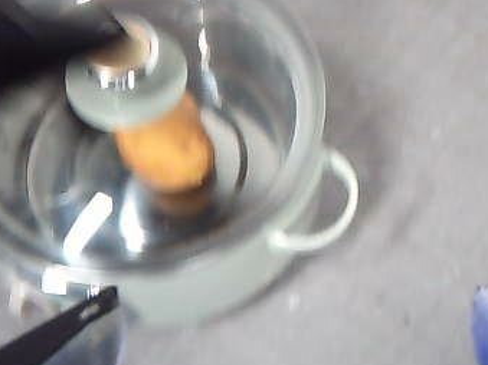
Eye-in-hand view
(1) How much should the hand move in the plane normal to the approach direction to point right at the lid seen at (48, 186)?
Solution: left: 0.189 m, down: 0.111 m
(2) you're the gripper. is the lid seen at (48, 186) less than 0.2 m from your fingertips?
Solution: no
